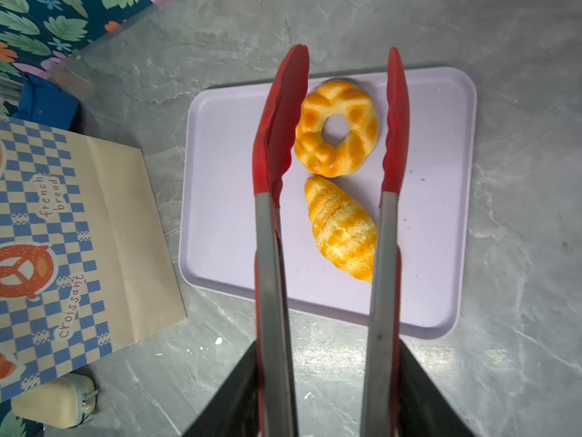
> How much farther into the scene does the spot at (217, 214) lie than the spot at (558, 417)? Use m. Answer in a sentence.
The spot at (217, 214) sits 0.181 m further back.
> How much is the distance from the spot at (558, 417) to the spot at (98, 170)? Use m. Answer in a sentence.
It's about 0.596 m.
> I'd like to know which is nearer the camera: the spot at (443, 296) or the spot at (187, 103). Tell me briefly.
Looks like the spot at (443, 296).
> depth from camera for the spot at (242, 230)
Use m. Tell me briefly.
Roughly 0.358 m from the viewpoint.
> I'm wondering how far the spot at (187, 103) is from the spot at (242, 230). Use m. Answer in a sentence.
It comes to 0.215 m.
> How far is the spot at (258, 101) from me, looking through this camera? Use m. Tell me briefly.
0.344 m, roughly.
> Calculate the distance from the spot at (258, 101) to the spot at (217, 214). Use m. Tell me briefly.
0.162 m or so.
